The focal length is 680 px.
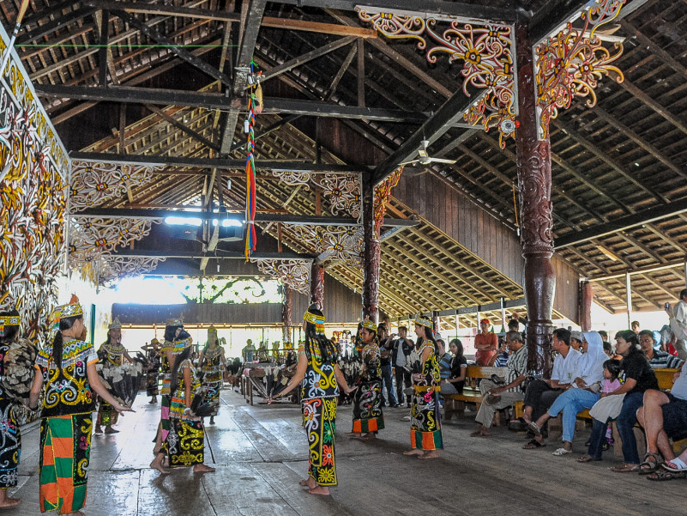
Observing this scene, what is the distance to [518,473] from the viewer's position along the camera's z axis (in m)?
4.98

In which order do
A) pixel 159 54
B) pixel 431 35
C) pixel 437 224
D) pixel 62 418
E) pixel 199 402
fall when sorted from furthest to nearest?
pixel 437 224 → pixel 159 54 → pixel 431 35 → pixel 199 402 → pixel 62 418

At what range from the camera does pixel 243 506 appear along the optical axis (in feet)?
13.9

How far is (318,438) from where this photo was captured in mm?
4642

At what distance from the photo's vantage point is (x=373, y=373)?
301 inches

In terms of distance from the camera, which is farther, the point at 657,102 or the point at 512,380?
the point at 657,102

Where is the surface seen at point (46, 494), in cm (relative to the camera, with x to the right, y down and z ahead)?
(-173, 138, 408)

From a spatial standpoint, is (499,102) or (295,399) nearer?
(499,102)

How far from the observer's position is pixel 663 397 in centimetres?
472

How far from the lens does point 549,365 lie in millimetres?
6376

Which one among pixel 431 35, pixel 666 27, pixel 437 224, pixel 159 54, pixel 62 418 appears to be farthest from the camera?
pixel 437 224

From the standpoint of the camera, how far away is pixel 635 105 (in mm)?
10382

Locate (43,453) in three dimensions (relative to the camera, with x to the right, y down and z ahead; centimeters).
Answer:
(-176, 115, 409)

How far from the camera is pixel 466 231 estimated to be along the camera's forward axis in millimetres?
15443

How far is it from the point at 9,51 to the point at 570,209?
35.6 ft

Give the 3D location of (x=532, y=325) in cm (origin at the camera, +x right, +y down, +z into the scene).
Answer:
(181, 65, 642)

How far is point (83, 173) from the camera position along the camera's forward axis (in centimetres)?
1180

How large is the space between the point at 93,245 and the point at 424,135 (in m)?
7.50

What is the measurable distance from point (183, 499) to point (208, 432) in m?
3.97

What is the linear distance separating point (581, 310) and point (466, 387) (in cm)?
794

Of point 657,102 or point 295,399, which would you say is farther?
point 295,399

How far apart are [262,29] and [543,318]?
26.3ft

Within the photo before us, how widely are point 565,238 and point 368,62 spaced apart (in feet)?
20.3
